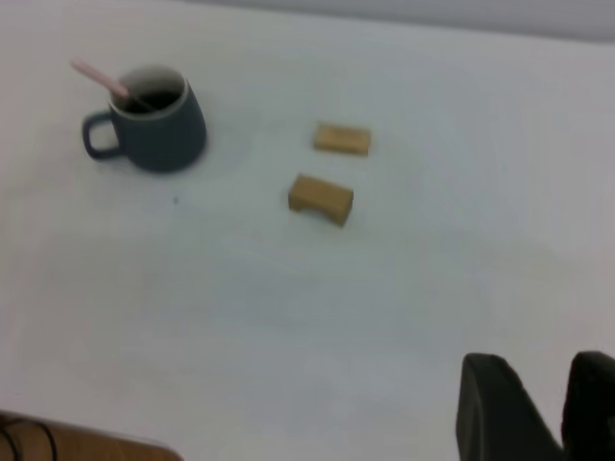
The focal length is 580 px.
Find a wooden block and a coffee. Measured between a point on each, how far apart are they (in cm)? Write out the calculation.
Wooden block: pixel (325, 197), depth ~ 58.9 cm
Coffee: pixel (159, 100), depth ~ 62.1 cm
Difference in the image plane ~ 20.4 cm
Depth difference = 62.1 - 58.9 = 3.2 cm
Total distance = sqrt(difference in the image plane**2 + depth difference**2) = sqrt(20.4**2 + 3.2**2) = 20.6 cm
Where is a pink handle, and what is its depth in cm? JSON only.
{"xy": [118, 91], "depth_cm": 59.6}
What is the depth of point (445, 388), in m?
0.51
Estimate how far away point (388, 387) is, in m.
0.51
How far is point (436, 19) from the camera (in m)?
0.79
